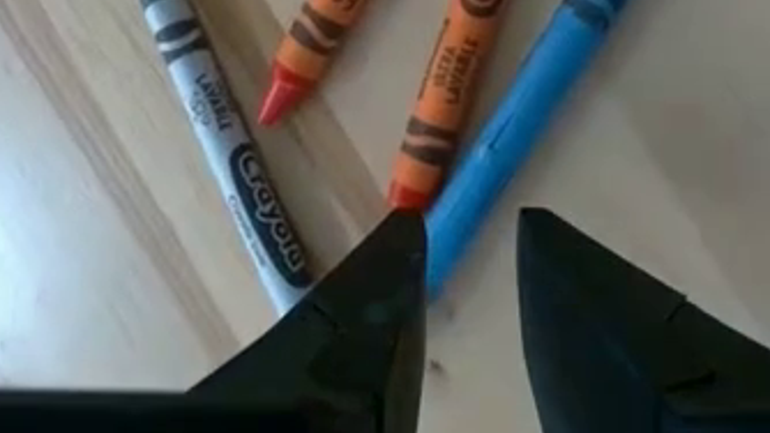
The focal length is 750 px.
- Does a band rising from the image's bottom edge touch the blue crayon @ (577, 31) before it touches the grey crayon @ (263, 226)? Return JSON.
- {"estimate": "no"}
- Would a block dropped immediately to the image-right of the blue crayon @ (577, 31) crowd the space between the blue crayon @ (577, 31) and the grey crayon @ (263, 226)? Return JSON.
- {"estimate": "no"}
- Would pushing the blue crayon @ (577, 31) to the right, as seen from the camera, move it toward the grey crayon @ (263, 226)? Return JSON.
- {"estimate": "no"}
